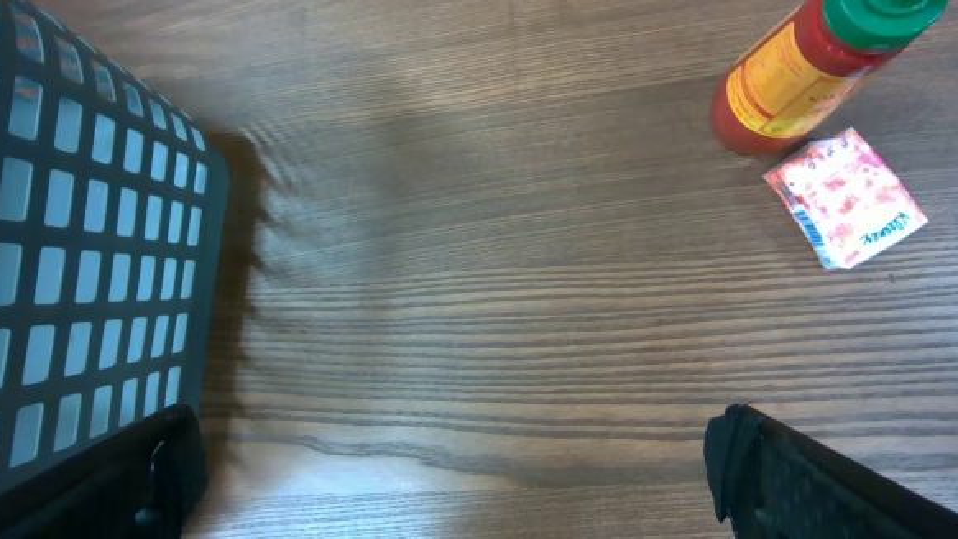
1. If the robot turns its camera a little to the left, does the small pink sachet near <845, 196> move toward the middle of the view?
No.
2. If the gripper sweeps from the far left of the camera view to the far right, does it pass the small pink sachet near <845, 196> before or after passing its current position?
After.
